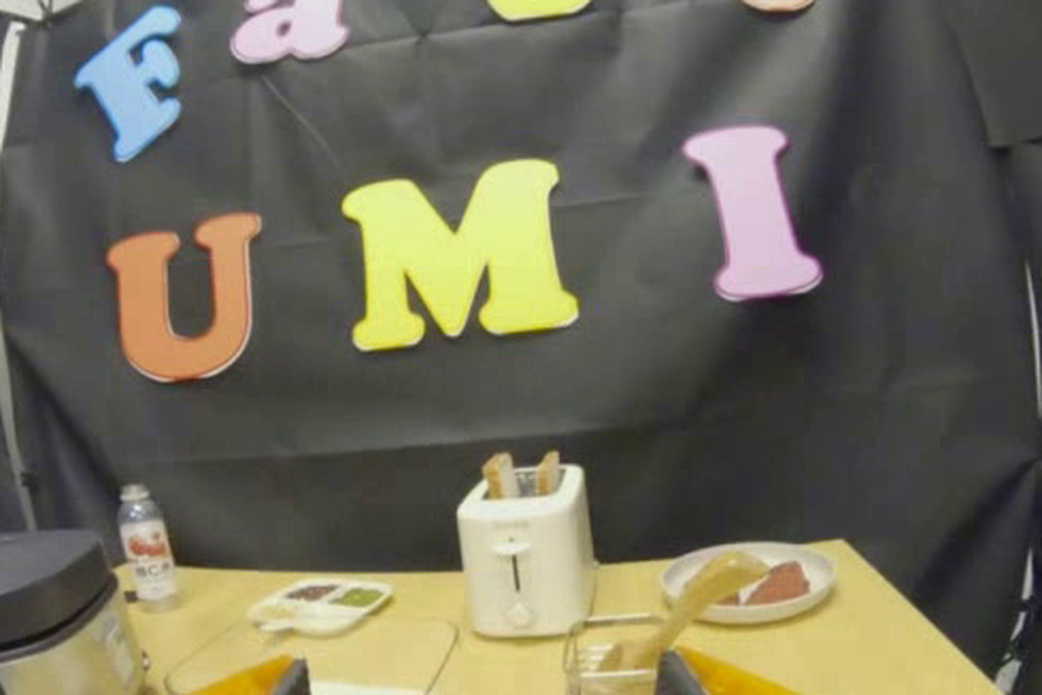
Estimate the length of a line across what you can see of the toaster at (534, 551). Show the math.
Real span: about 13.6 cm
Opposite edges: (463, 560), (592, 545)
Span in pixels = sqrt((592 - 463)^2 + (560 - 545)^2) = 130 px
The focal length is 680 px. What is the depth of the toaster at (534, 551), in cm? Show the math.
Depth = focal length * real span / span in pixels = 680 * 13.6 / 130 = 71.1 cm
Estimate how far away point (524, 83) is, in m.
1.038
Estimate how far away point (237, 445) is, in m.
1.101
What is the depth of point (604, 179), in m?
1.001
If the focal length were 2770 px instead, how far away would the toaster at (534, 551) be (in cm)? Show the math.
Depth = focal length * real span / span in pixels = 2770 * 13.6 / 130 = 289.8 cm
